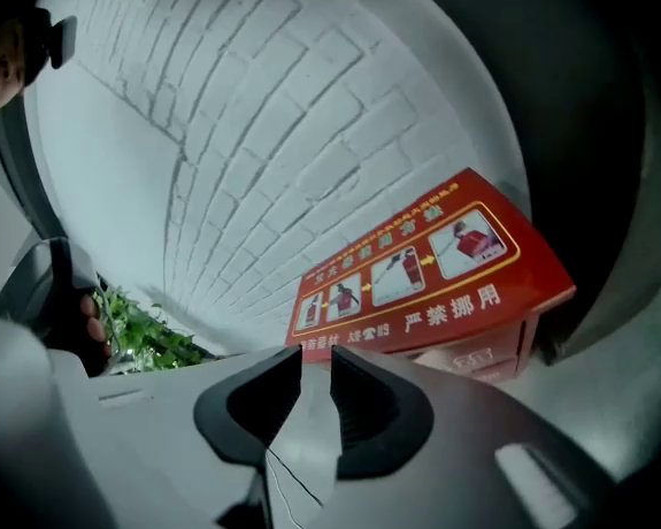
[request] What distance is the spot at 352,136 from the camera at?
(A) 23.6 inches (B) 14.8 inches (C) 9.3 inches
[reply] (C) 9.3 inches
[request] Say the depth of the spot at 290,129.
(A) 31.7 inches (B) 9.3 inches (C) 21.1 inches (D) 14.0 inches
[reply] (B) 9.3 inches
[request] Who is nearer to the camera, the spot at 353,309 or the spot at 293,156?
(A) the spot at 293,156 (B) the spot at 353,309
[reply] (B) the spot at 353,309
[request] distance from the spot at 176,171 to the spot at 315,212?
(A) 13.9 inches (B) 24.6 inches
[reply] (A) 13.9 inches
[request] how far away is the spot at 332,294 from the spot at 290,129
(A) 6.7 inches (B) 10.9 inches
[reply] (B) 10.9 inches
[request] What's the distance from my viewpoint to the spot at 176,171?
(A) 23.4 inches (B) 11.6 inches
[reply] (B) 11.6 inches
[request] Does the spot at 315,212 lie beyond 30 inches of the camera?
(A) No (B) Yes
[reply] (A) No
[request] Estimate the camera's range to the spot at 332,294.
(A) 20.3 inches (B) 10.3 inches (C) 40.0 inches (D) 5.2 inches
[reply] (B) 10.3 inches
